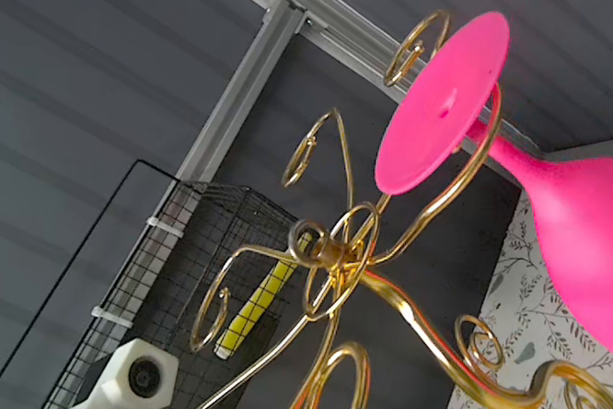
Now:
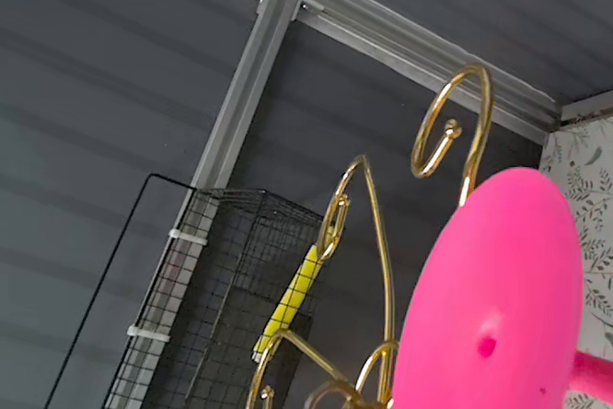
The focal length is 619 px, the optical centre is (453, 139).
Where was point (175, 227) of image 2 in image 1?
[154, 216]
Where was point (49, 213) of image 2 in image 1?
[31, 184]
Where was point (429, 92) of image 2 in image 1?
hidden
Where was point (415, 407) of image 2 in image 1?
moved
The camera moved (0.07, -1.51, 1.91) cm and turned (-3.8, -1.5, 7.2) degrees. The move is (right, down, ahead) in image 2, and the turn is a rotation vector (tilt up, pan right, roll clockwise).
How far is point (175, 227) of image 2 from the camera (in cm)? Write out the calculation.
Same point in image 1: (154, 216)
Lens distortion: small
Without the rotation = (154, 216) rotated by (3.8, 1.5, -7.2) degrees = (185, 209)
Parallax in y = 209 − 227 = -18 px
Pixels from centre = 209 − 139 = 70 px
Depth = (focal length × move down − pixels from centre × move ahead) / parallax = (619 × (-1.51) − 70 × 1.91) / (-18) = (-934.69 − 133.7) / (-18) = -1068.39 / (-18) = 59.4 cm
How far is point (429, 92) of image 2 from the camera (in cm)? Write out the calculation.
Same point in image 1: hidden, so can't triangulate
Depth by eye ≈ 78.7 cm
